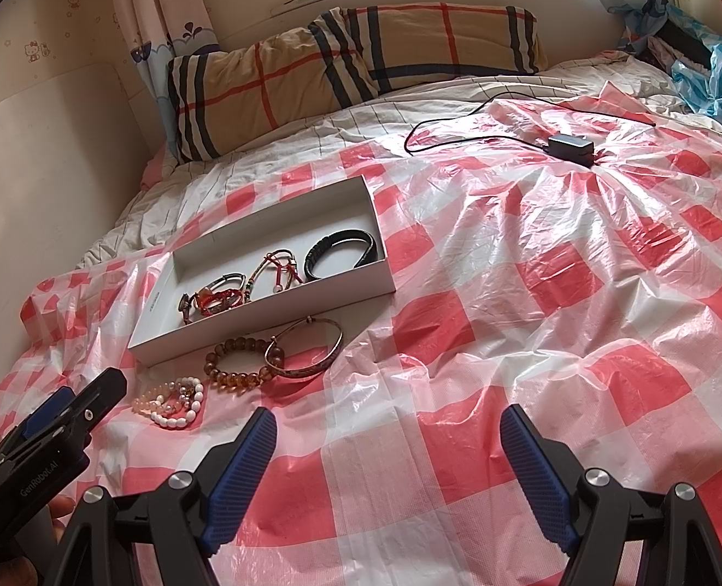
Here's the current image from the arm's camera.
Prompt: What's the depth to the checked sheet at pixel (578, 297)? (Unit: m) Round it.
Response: 0.21 metres.

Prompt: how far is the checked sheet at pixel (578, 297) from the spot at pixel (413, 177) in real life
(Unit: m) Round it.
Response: 0.27 metres.

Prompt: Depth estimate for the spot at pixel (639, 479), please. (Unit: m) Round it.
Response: 0.10 metres.

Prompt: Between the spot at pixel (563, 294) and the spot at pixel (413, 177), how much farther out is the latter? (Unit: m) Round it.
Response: 0.19 metres.

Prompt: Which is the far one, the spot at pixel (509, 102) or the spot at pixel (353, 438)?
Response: The spot at pixel (509, 102).

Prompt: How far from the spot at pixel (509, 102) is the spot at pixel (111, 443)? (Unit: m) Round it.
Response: 0.77 metres.

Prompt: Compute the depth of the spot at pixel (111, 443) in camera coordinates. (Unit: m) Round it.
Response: 0.22 metres.

